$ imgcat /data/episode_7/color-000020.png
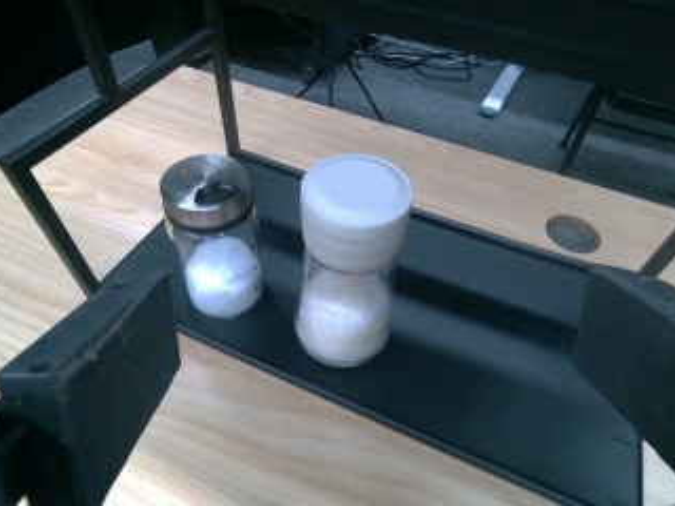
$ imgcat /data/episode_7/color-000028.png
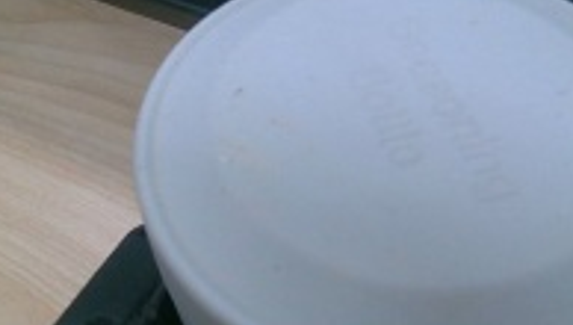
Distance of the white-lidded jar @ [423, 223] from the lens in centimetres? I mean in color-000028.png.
The white-lidded jar @ [423, 223] sits 5.8 cm from the camera.
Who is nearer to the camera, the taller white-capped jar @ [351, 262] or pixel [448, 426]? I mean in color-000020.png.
Between pixel [448, 426] and the taller white-capped jar @ [351, 262], the nearer to the camera turns out to be the taller white-capped jar @ [351, 262].
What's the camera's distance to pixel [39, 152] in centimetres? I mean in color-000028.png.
Pixel [39, 152] is at a depth of 23.5 cm.
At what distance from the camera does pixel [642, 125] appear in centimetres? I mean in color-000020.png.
The depth of pixel [642, 125] is 170.8 cm.
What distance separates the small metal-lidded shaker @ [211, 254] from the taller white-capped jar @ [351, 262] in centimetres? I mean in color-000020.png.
In the real scene, the small metal-lidded shaker @ [211, 254] and the taller white-capped jar @ [351, 262] are separated by 9.7 cm, point to point.
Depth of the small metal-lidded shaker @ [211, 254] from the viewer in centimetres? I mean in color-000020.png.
The small metal-lidded shaker @ [211, 254] has a depth from the camera of 27.6 cm.
